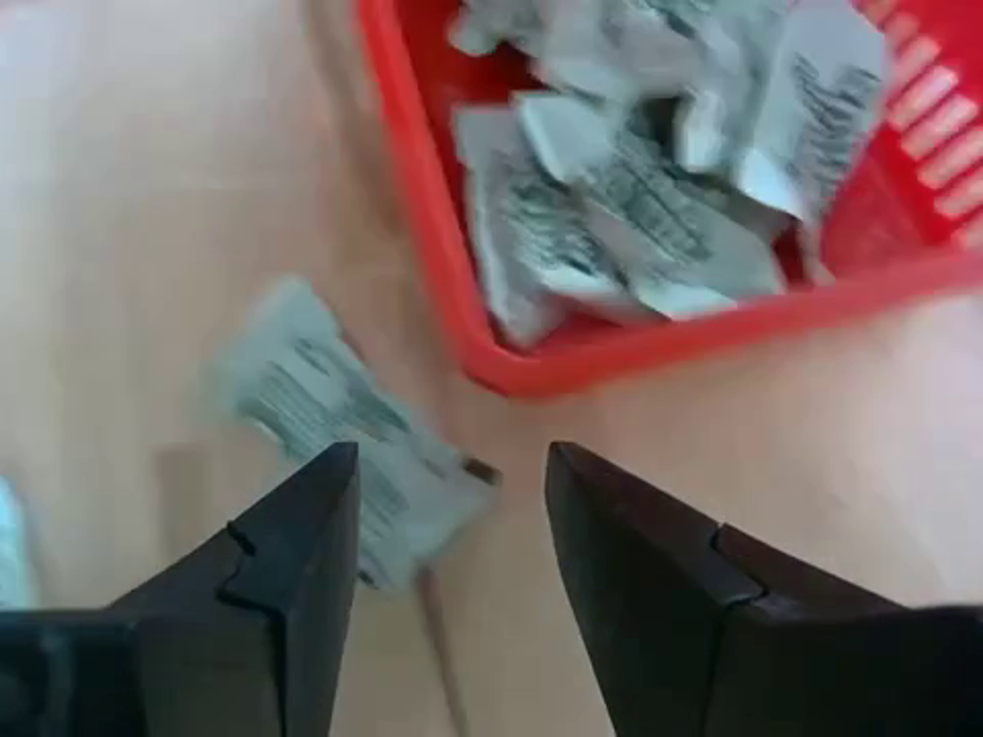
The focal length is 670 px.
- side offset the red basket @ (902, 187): Right: 8.8 centimetres.
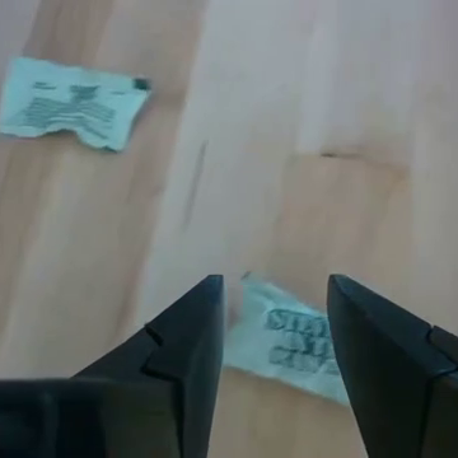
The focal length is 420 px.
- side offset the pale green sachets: Right: 0.3 centimetres.
